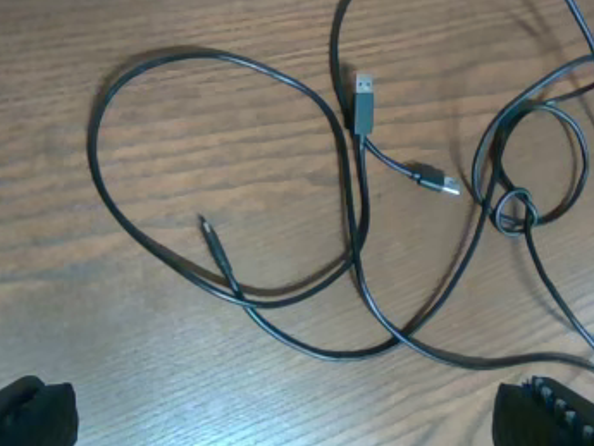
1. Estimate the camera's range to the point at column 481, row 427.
0.413 m
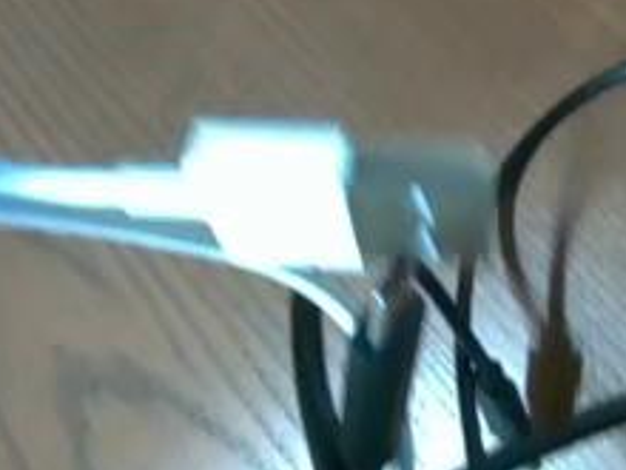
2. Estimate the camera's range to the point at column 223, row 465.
0.310 m
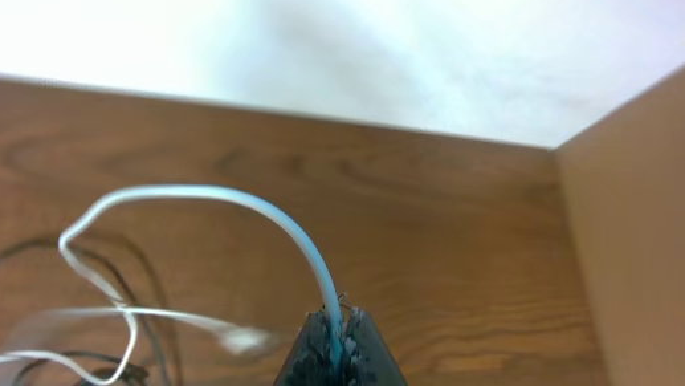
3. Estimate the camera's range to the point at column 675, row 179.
0.559 m
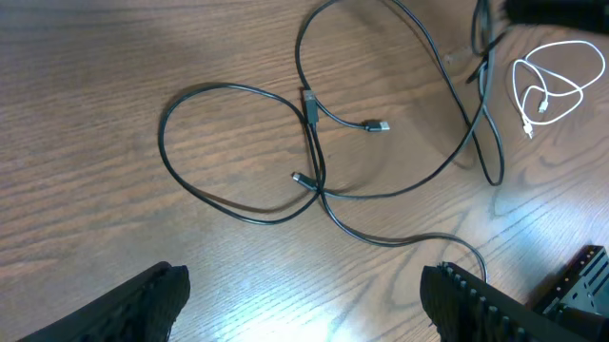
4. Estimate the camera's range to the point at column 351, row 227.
0.387 m
